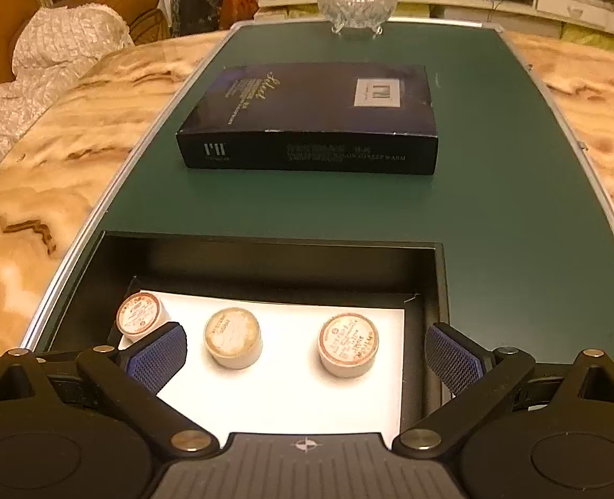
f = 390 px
Which lies at the greater depth: the surface at column 306, row 121 or the black tray at column 433, row 292?
1. the surface at column 306, row 121
2. the black tray at column 433, row 292
1
In this image, is the surface at column 431, row 13 over 300 centimeters away from the camera?
1. No
2. Yes
1
Say the depth of the surface at column 483, row 59.
1. 34.4 centimeters
2. 56.4 centimeters
2
Camera-to-surface at column 264, row 116 range?
1. 40.0 centimeters
2. 87.2 centimeters
1
The surface at column 336, row 26 closer than 37 centimeters to the lens?
1. No
2. Yes
1
The surface at column 25, row 263 vs the surface at column 328, row 315: is the first one farther from the camera?
1. Yes
2. No
1
How far is it from the surface at column 431, row 13 over to the black tray at column 433, row 292?
1. 41.8 centimeters
2. 91.1 centimeters
3. 198.5 centimeters
3
